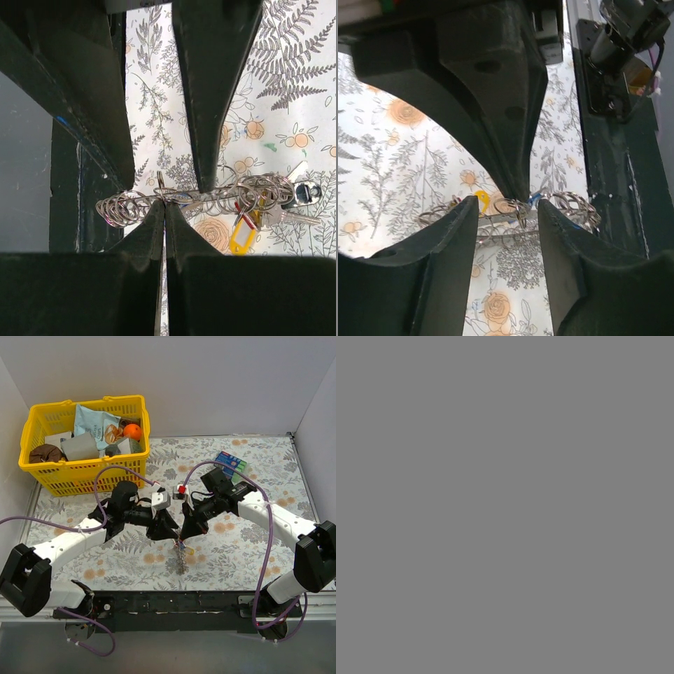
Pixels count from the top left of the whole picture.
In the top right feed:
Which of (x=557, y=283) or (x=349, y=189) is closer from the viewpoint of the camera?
(x=557, y=283)

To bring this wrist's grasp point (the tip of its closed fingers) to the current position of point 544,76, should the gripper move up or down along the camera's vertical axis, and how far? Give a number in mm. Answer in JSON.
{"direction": "up", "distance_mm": 70}

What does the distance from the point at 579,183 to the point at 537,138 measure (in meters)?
0.08

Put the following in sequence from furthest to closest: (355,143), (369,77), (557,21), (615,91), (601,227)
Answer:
(615,91), (601,227), (355,143), (557,21), (369,77)

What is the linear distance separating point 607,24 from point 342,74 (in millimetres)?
366

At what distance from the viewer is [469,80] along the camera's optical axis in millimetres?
87

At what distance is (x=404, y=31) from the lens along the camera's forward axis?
0.243 feet

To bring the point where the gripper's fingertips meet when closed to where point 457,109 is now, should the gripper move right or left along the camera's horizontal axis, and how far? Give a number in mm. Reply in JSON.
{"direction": "left", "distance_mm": 19}

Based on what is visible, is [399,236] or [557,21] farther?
[399,236]

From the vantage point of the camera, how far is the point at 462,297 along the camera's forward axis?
0.343 feet

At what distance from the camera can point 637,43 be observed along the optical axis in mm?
351

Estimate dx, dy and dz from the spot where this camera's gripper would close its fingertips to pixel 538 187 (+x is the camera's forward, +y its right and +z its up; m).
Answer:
(0.190, 0.040, -0.004)

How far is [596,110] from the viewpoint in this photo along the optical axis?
402 mm

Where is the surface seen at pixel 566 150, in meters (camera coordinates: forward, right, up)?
(0.369, 0.082, 0.023)

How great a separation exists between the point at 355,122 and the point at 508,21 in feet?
1.03

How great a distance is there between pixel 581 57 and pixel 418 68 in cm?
43.1

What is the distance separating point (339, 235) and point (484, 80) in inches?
10.37

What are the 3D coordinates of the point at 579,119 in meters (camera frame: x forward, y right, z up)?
(0.399, 0.108, 0.071)

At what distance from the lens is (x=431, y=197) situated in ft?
1.01

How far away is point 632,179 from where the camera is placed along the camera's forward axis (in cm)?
37.2

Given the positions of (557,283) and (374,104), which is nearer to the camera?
(557,283)

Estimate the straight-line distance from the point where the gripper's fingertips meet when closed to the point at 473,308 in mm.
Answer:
174

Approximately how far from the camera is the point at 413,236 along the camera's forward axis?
90 mm

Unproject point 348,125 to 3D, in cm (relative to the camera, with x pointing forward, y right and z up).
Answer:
(32.2, -18.4, 5.0)

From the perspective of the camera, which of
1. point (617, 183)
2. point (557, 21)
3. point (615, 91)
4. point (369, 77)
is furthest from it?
point (615, 91)

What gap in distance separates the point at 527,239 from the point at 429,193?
12.2 centimetres

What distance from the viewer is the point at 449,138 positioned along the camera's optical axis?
13.46 inches
